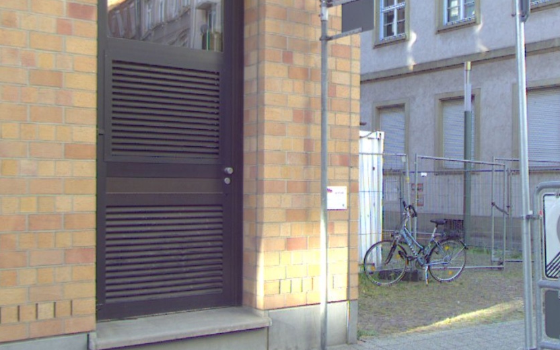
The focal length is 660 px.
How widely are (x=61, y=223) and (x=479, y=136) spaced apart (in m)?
16.2

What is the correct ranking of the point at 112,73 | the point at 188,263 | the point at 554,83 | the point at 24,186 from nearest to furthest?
the point at 24,186, the point at 112,73, the point at 188,263, the point at 554,83

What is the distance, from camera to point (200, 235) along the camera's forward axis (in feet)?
19.6

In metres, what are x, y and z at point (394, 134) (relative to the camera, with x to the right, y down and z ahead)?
(3.80, -1.30, 22.07)

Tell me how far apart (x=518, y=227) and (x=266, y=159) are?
2.23 m

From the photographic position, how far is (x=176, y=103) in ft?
19.2

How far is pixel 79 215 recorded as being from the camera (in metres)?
4.98

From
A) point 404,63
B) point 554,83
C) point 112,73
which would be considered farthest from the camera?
point 404,63

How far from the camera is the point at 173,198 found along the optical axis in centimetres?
582

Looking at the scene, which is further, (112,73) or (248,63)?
(248,63)

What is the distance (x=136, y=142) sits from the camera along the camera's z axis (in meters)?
5.65

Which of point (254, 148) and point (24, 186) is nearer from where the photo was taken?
point (24, 186)

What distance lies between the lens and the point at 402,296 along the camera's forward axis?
880 cm

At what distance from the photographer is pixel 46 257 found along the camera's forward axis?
190 inches

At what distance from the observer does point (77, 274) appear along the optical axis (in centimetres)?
496

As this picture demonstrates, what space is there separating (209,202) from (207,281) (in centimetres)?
70

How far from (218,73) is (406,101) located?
1608 cm

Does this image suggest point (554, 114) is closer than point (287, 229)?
No

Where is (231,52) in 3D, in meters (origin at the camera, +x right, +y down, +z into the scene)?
(-0.45, -1.08, 6.14)

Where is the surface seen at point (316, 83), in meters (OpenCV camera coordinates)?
(0.34, -0.81, 6.16)

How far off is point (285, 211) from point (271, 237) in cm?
27

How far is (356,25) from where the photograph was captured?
19.5 feet

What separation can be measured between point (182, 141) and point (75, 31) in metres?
1.33
